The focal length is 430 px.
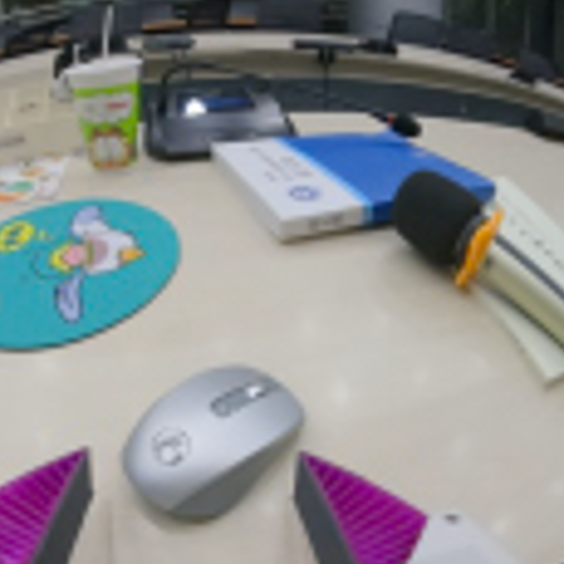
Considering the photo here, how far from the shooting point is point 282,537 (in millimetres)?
179

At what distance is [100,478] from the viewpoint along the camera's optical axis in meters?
0.189

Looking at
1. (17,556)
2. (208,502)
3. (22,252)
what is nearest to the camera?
(17,556)

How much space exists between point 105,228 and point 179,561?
30.6cm

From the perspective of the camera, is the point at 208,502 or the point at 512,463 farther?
the point at 512,463

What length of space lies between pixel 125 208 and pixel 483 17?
6990mm

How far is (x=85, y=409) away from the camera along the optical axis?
22.2 cm

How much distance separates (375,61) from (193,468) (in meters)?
1.892

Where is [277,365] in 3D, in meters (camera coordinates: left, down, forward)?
(0.002, 0.052, 0.267)

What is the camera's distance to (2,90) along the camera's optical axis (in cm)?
52.8

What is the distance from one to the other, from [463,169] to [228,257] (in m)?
0.333

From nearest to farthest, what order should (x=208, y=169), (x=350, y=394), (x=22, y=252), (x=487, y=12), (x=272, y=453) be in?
(x=272, y=453), (x=350, y=394), (x=22, y=252), (x=208, y=169), (x=487, y=12)

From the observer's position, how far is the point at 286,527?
0.600 feet

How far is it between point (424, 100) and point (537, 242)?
3004 millimetres

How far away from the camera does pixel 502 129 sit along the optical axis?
885 millimetres

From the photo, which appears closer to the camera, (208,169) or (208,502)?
(208,502)

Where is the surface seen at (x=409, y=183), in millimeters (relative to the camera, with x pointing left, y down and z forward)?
(-113, -83, 353)

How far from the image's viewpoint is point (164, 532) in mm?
172

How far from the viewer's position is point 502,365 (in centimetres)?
28.2

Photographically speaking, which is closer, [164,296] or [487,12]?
[164,296]

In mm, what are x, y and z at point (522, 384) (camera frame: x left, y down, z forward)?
(-179, 70, 268)

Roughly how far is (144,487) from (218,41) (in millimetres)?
1900

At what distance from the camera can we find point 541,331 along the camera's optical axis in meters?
0.303
